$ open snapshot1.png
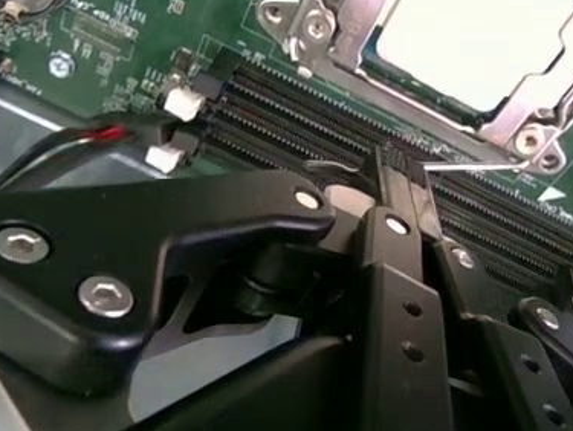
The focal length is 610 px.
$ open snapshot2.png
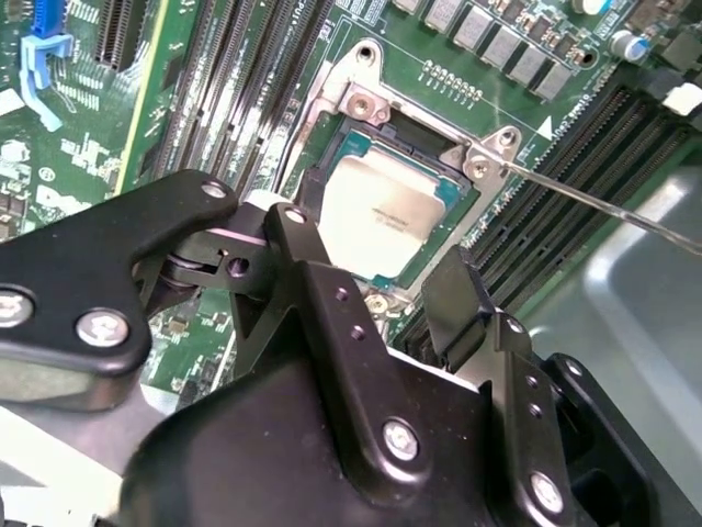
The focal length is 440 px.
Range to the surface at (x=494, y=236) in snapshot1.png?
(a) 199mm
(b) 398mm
(a) 199mm
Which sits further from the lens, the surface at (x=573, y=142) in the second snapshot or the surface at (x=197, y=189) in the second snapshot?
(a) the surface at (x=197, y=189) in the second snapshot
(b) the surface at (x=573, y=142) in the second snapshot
(b) the surface at (x=573, y=142) in the second snapshot
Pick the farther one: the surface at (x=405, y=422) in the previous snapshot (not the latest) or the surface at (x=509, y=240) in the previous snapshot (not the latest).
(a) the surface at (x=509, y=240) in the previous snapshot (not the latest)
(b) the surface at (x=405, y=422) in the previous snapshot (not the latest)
(a) the surface at (x=509, y=240) in the previous snapshot (not the latest)
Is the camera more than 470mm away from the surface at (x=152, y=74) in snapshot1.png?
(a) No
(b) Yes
(a) No
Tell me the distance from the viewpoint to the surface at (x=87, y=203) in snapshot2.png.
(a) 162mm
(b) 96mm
(a) 162mm
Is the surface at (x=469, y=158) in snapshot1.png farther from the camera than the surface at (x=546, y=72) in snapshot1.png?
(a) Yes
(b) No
(a) Yes
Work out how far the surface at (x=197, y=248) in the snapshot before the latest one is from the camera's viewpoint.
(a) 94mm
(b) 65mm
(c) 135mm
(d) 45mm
(a) 94mm
